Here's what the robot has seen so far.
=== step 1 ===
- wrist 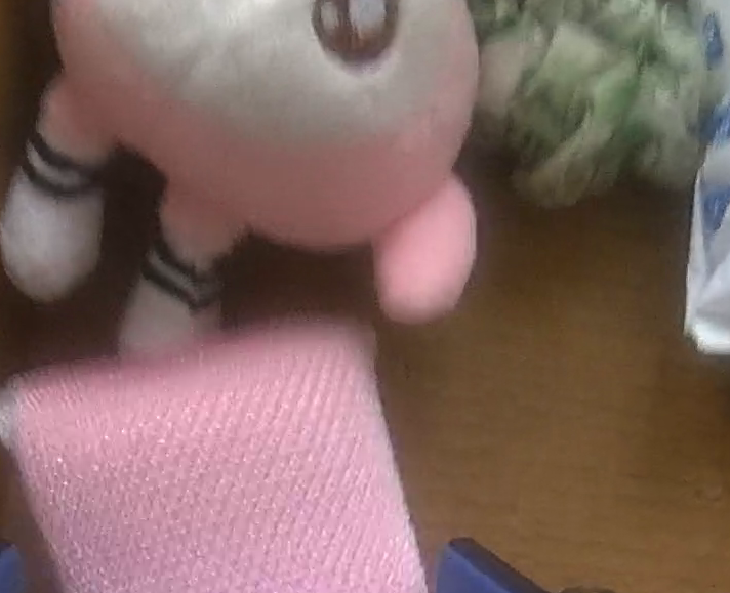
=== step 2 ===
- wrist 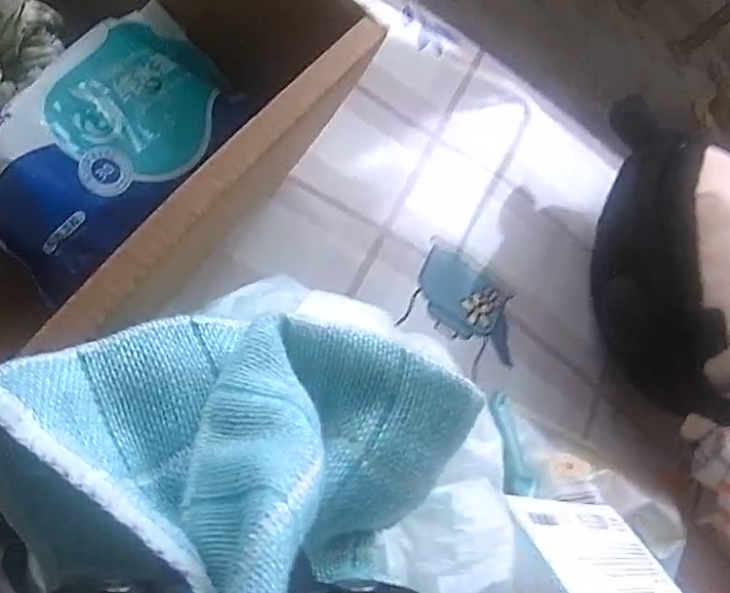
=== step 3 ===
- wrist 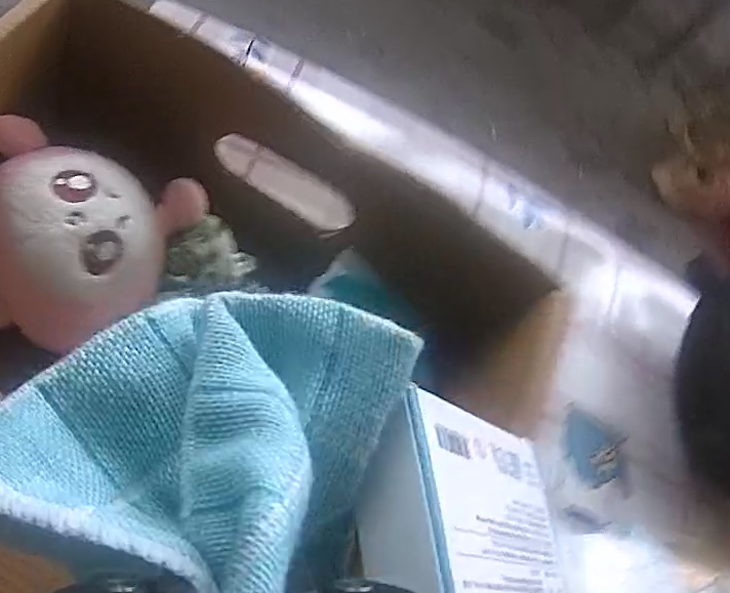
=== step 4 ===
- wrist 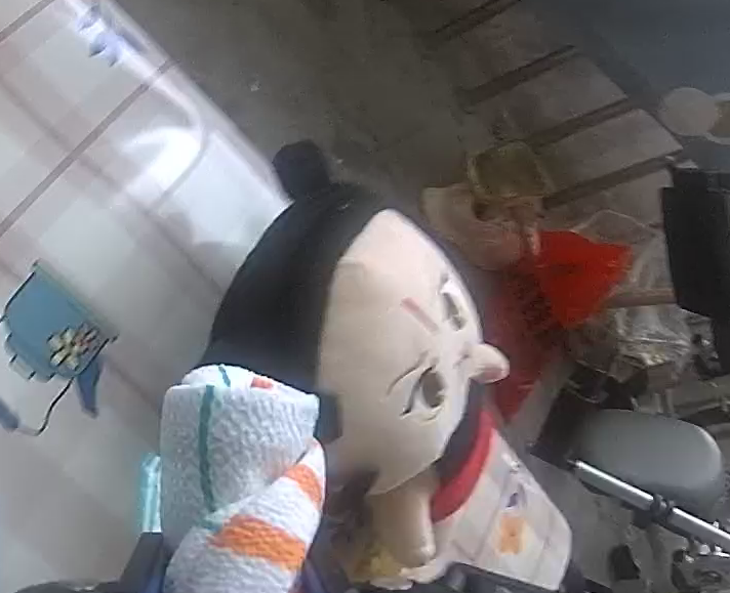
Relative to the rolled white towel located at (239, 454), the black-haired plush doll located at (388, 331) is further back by 20.2 cm.
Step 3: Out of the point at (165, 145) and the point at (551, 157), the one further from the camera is the point at (551, 157).
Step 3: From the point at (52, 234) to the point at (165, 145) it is 9.8 cm.
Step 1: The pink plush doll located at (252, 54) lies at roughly 13.8 cm from the camera.
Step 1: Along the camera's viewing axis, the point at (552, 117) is 17.4 cm out.
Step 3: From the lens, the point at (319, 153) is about 35.9 cm away.
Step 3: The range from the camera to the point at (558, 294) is 35.7 cm.
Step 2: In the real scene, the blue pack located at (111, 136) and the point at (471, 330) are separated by 19.3 cm, point to point.
